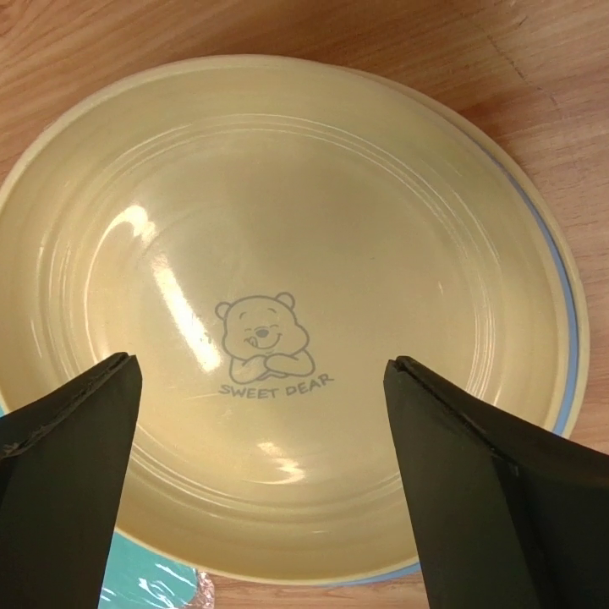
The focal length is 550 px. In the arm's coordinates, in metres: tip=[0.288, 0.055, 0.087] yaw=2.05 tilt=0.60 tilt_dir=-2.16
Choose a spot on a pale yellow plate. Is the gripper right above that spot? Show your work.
Pale yellow plate: pixel (272, 228)
Spot straight below the gripper: (310, 294)
Offset right in the image: about -0.013 m
Offset up in the image: about 0.025 m
Image right, in the arm's axes = (cos(yaw), sin(yaw)) = (cos(2.05), sin(2.05)) = (-0.461, 0.887)
Image up, in the arm's axes = (-sin(yaw), cos(yaw)) = (-0.887, -0.461)
Move = offset right * image right + offset up * image up = -0.013 * (-0.461, 0.887) + 0.025 * (-0.887, -0.461) = (-0.016, -0.023) m
New position = tip + move = (0.288, 0.055) + (-0.016, -0.023) = (0.272, 0.032) m
Distance to move = sqrt((-0.016)^2 + (-0.023)^2) = 0.028 m
Lined up (within 0.02 m)? 0.028 >= 0.02, so no
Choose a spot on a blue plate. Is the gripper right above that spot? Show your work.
Blue plate: pixel (569, 304)
Spot straight below the gripper: (310, 294)
Offset right in the image: about 0.082 m
Offset up in the image: about 0.010 m
Image right, in the arm's axes = (cos(yaw), sin(yaw)) = (cos(2.05), sin(2.05)) = (-0.461, 0.887)
Image up, in the arm's axes = (-sin(yaw), cos(yaw)) = (-0.887, -0.461)
Move = offset right * image right + offset up * image up = 0.082 * (-0.461, 0.887) + 0.010 * (-0.887, -0.461) = (-0.047, 0.068) m
New position = tip + move = (0.288, 0.055) + (-0.047, 0.068) = (0.241, 0.123) m
Distance to move = sqrt((-0.047)^2 + 0.068^2) = 0.083 m
Lined up (within 0.02 m)? 0.083 >= 0.02, so no
